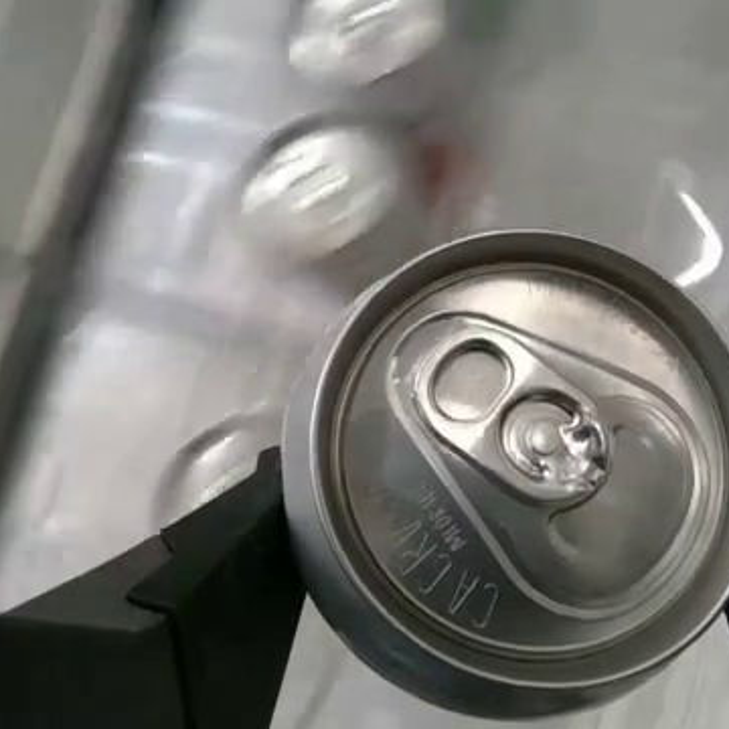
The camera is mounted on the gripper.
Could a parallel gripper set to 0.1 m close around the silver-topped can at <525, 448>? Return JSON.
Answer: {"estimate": true}
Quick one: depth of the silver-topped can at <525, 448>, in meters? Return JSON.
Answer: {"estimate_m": 0.088}
